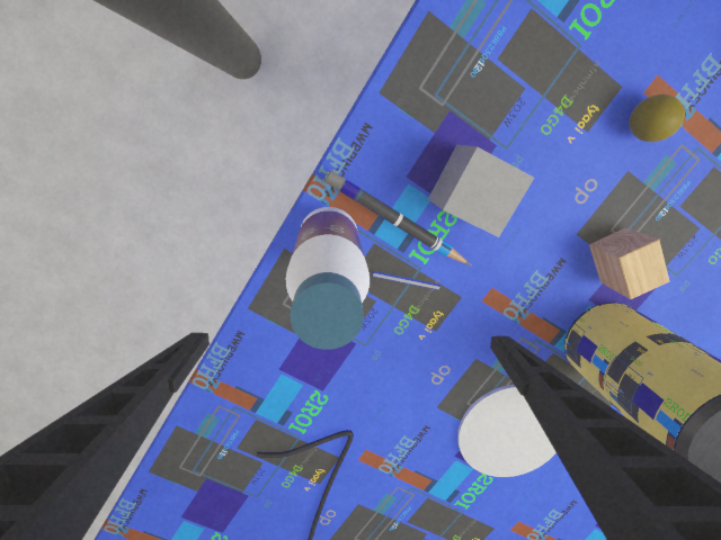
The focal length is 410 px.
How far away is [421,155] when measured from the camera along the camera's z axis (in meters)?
0.281

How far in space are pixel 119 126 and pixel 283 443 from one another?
2.998ft

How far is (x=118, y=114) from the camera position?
0.941 m

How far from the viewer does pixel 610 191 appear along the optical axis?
0.298m

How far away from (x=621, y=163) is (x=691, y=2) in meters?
0.103

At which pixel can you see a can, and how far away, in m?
(652,379), 0.248 m

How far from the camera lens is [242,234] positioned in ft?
3.449

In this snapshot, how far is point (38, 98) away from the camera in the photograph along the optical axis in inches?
36.19

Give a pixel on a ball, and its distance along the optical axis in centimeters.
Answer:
[657, 118], 25.7 centimeters

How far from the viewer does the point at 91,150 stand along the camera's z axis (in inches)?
37.86

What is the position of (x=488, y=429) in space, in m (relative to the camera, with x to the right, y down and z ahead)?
(0.112, 0.139, 0.357)

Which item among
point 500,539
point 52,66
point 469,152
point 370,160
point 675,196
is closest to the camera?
point 469,152

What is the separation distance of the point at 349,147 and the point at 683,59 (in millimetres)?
230

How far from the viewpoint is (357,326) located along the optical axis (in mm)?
169

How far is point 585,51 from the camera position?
10.49 inches

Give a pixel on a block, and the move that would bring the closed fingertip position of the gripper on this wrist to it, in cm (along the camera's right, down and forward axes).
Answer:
(480, 188), offset (7.7, -7.6, 9.7)

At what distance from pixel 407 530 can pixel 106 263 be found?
3.271ft

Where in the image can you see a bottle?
[328, 289]

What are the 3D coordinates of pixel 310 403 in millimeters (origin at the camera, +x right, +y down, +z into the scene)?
(-42, 111, 340)

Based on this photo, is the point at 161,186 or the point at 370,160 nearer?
the point at 370,160

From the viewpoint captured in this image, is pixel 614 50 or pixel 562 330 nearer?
pixel 614 50

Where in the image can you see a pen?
(392, 216)
